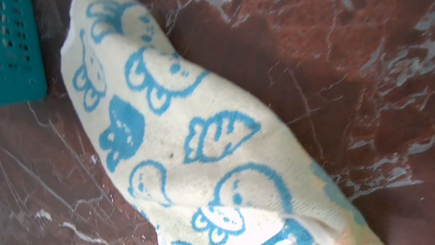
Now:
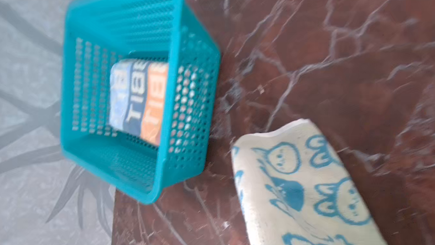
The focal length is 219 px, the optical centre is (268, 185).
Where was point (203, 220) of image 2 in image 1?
[70, 161]
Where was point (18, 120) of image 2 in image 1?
out of view
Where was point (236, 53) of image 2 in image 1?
out of view
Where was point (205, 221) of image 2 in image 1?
[72, 162]
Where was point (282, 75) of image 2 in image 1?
out of view
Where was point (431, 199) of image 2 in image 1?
[302, 40]
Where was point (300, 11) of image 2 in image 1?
out of view
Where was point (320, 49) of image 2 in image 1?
out of view
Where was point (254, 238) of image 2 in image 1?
moved
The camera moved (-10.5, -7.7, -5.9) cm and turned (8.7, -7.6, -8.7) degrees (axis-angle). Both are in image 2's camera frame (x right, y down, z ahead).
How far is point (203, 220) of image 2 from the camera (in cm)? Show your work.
Same point in image 1: (70, 161)
Lens distortion: small
Without the rotation = (70, 161) rotated by (-8.7, 7.6, 8.7) degrees = (122, 171)
Parallax in x = 122 - 203 = -81 px
Pixels from centre = 122 - 268 = -146 px
Depth = (focal length * move right - pixels from centre * move ahead) / parallax = (219 * (-10.5) - (-146) * (-5.9)) / (-81) = (-2299.5 - 861.4) / (-81) = -3160.9 / (-81) = 39.0 cm
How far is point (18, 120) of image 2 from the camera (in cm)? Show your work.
Same point in image 1: out of view, so can't triangulate
Depth by eye ~ 43.7 cm
